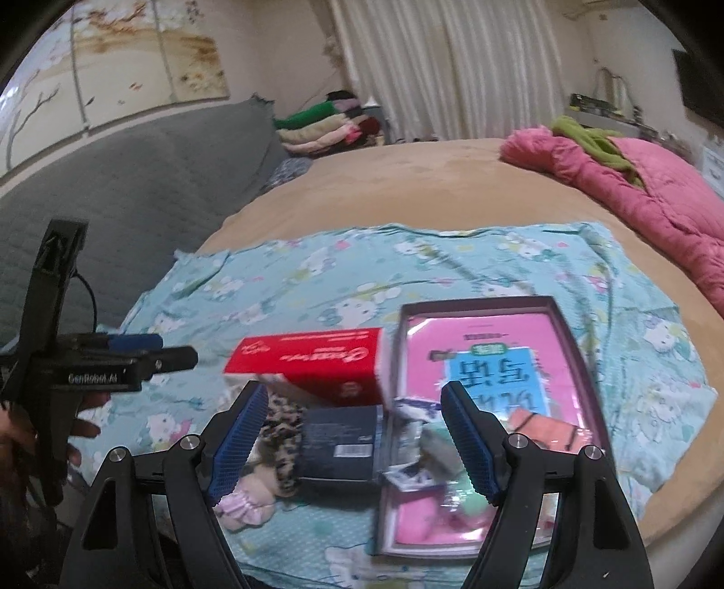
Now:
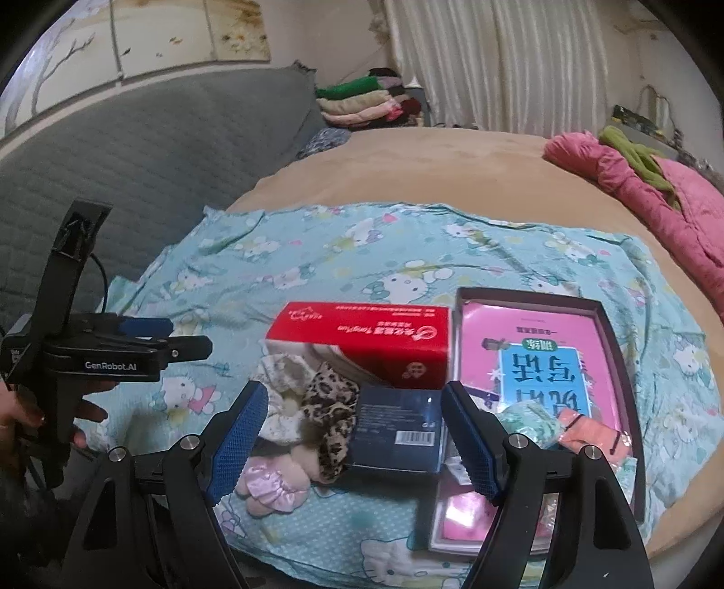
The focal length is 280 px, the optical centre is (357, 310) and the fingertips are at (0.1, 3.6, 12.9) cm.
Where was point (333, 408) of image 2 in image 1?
[278, 428]
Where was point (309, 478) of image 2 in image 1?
[271, 493]
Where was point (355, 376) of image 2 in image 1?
[301, 399]
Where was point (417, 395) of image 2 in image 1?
[356, 412]
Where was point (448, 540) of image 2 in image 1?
[403, 544]
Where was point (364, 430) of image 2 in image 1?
[308, 446]
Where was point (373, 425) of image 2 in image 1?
[316, 442]
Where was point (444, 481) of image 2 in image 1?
[387, 488]
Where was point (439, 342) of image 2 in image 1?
[369, 362]
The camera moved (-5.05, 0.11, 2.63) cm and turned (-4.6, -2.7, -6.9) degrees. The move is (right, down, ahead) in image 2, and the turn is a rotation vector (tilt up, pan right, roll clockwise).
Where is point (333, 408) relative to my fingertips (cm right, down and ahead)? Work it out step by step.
In image 1: (278, 428)
Lens distortion: too large to triangulate
Depth by eye ≈ 20.7 cm
Right of the camera ≈ -1.8 cm
Down from the camera ≈ 7.6 cm
Offset = (right, down, depth) - fingertips = (-1.8, 7.6, 20.7) - (0.1, 3.6, 12.9) = (-1.9, 4.0, 7.8) cm
Between the fingers? no
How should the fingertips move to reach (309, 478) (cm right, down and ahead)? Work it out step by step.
In image 1: (271, 493)
Lens distortion: too large to triangulate
Depth by eye ≈ 21.9 cm
Right of the camera ≈ -4.4 cm
Down from the camera ≈ 15.3 cm
Offset = (right, down, depth) - fingertips = (-4.4, 15.3, 21.9) - (0.1, 3.6, 12.9) = (-4.5, 11.7, 9.0) cm
Between the fingers? no
